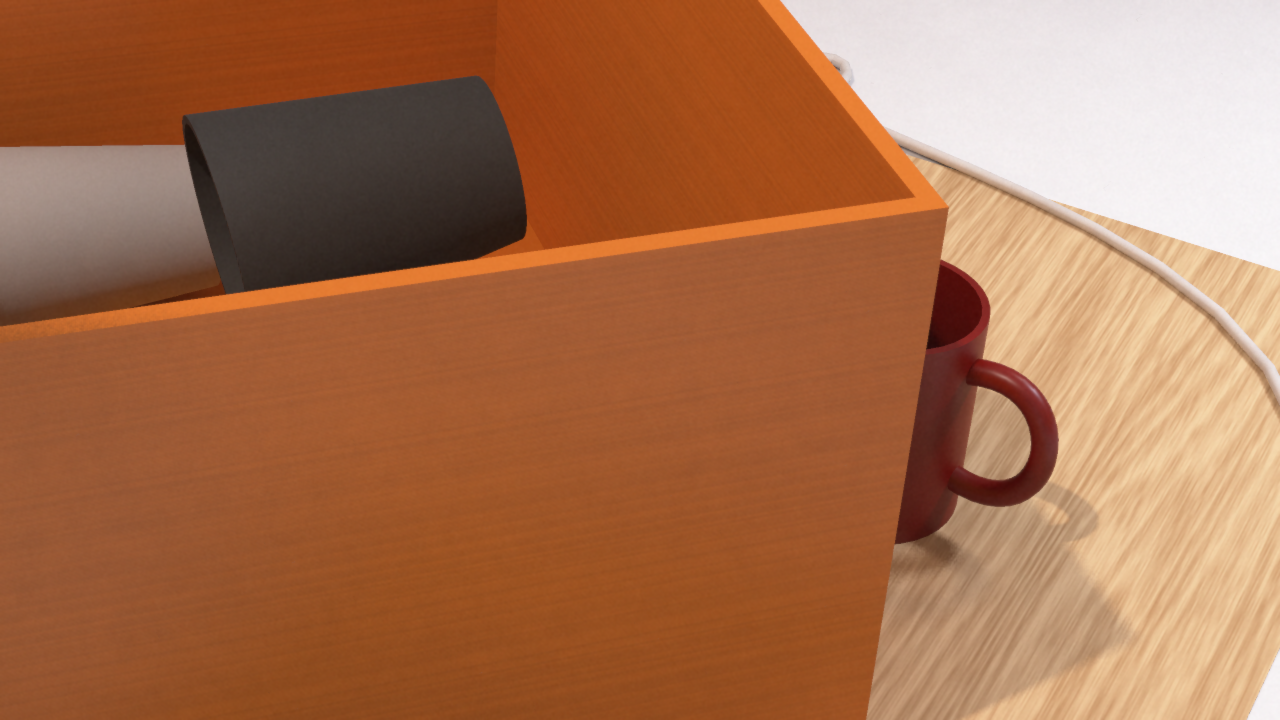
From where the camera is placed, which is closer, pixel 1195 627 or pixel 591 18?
pixel 1195 627

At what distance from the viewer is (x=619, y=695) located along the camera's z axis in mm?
780

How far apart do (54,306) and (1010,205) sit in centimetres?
42.6

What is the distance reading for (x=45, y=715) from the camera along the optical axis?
705 mm

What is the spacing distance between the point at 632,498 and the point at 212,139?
21.4 cm

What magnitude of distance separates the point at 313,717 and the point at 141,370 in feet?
0.463

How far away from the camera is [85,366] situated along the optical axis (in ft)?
2.108

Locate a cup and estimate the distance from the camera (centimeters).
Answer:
[355,183], 85.2 centimeters

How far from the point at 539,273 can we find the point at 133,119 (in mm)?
432

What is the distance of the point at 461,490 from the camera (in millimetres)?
710

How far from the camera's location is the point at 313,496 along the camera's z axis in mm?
693

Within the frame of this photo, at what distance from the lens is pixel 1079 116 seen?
120.3 cm

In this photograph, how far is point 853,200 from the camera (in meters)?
0.756

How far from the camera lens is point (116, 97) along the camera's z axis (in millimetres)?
1049

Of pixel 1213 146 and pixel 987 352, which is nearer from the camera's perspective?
pixel 987 352

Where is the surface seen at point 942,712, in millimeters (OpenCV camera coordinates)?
(103, 120, 863)

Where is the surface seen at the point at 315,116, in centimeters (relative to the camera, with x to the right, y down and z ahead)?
(-11.0, -8.3, 86.2)

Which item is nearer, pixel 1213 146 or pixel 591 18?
pixel 591 18
